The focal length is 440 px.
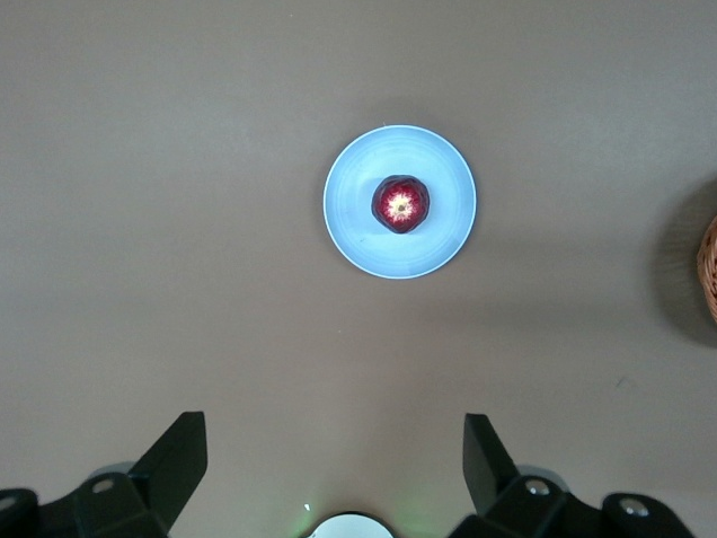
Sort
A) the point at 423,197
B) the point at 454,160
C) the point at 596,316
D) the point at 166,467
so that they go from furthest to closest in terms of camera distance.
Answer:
the point at 596,316
the point at 454,160
the point at 423,197
the point at 166,467

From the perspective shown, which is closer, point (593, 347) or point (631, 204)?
point (631, 204)

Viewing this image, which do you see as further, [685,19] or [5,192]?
[5,192]

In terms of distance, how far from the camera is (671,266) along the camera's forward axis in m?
0.588

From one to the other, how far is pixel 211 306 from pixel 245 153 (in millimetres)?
226

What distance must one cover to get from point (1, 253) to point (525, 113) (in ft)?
2.543

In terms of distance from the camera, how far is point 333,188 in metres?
0.584

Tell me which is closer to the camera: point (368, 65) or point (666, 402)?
point (368, 65)

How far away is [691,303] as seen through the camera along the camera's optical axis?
0.596 m

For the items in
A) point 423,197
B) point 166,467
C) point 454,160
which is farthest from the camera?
point 454,160

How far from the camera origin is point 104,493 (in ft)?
0.333

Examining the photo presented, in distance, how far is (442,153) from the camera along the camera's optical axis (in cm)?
56.7

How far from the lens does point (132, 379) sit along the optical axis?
0.680 m

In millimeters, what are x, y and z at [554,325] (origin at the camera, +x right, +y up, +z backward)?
(278, -80, -616)

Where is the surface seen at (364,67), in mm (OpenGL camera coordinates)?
(8, 261, -566)

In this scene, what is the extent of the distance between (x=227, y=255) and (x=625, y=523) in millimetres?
596

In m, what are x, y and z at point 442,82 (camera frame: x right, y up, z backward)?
(0.108, 0.240, -0.563)

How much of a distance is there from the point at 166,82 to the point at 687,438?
0.899m

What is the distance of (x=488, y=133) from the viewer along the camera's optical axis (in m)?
0.572

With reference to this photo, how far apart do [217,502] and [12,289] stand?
46.3 centimetres

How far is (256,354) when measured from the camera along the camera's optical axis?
657 mm

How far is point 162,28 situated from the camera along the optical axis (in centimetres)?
57.3

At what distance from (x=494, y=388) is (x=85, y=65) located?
0.728m
